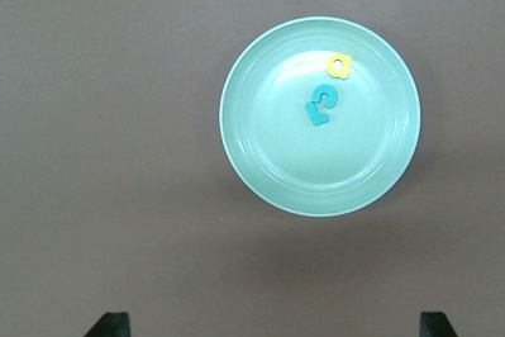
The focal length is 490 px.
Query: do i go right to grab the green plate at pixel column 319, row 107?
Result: yes
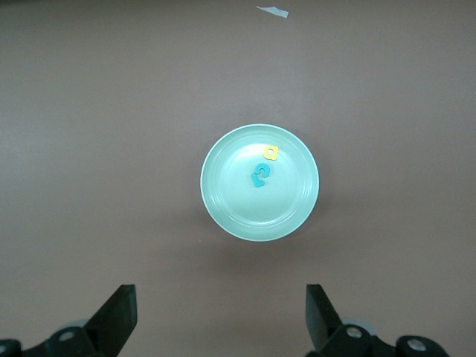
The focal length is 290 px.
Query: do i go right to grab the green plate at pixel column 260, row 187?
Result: yes
